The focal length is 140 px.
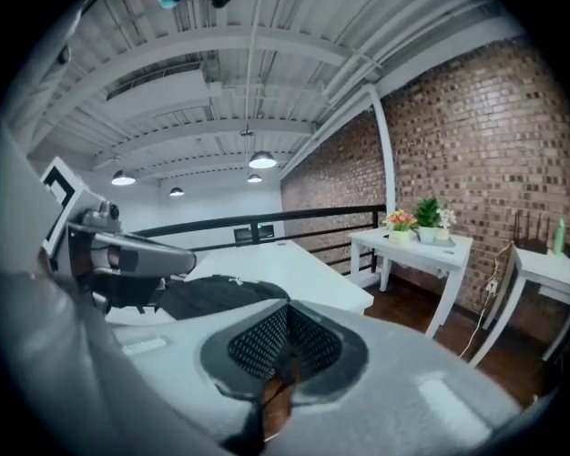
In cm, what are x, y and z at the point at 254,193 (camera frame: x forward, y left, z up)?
(619.8, 141.5, 160.5)

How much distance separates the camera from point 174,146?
107.42 inches

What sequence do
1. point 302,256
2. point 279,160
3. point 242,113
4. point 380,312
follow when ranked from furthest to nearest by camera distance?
point 279,160 > point 242,113 > point 380,312 > point 302,256

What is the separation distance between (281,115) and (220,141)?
182.4 centimetres

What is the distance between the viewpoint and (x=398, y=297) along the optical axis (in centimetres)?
112.5

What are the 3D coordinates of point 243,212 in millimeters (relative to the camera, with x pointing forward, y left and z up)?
(6122, 1892, 708)

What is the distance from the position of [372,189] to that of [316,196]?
5.666 feet

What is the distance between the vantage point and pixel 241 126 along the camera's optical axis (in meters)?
2.38

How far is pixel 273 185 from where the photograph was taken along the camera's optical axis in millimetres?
6455

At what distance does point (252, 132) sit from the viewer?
85.05 inches

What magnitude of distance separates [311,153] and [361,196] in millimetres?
2013

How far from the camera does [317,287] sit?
40.7cm

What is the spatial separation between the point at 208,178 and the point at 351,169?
5.82m

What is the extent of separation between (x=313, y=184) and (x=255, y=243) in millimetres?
2726

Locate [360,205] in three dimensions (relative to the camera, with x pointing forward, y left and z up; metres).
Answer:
(1.962, -1.168, 0.359)

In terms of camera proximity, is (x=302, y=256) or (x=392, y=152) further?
(x=392, y=152)

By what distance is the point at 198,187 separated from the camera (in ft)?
17.72

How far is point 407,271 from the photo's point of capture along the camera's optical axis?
1.22 metres

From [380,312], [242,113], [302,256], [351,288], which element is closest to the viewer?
[351,288]

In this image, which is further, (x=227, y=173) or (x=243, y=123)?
(x=227, y=173)

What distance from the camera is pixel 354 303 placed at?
303mm

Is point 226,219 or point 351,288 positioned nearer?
point 351,288

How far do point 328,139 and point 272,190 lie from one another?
4256 millimetres
